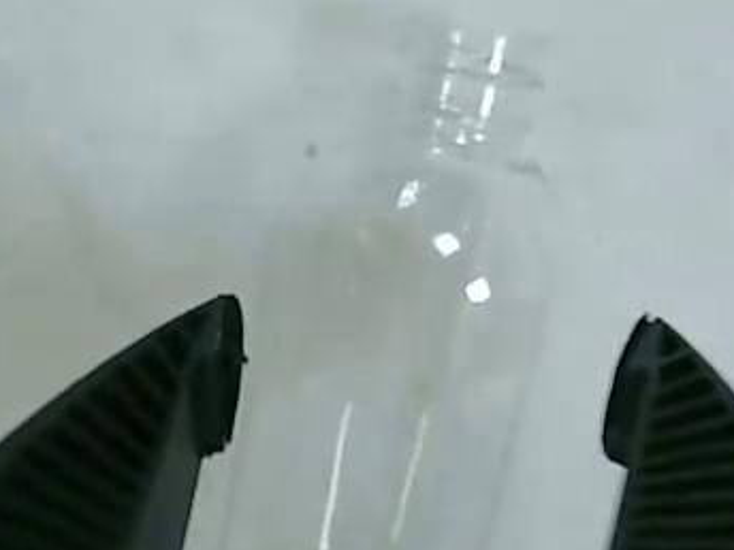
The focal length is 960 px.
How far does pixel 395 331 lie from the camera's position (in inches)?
6.25

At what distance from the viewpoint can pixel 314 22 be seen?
0.145 meters

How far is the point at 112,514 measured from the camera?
0.320ft

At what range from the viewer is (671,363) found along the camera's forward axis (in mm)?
120

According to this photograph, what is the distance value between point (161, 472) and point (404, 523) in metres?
0.071

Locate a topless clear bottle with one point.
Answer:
(447, 207)

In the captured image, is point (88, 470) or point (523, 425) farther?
point (523, 425)

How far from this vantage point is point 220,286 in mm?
155

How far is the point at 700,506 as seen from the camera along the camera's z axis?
9.7 centimetres

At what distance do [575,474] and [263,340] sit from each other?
0.189 feet

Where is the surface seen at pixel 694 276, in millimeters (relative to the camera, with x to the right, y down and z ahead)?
(53, 0, 159)

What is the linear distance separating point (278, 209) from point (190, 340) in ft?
0.111

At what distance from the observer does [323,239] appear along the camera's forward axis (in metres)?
0.154

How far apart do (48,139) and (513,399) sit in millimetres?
86

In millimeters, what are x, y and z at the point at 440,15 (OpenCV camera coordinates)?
(11, -39, 146)

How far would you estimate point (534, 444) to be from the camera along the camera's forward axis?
16.5 centimetres

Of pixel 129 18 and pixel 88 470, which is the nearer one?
pixel 88 470
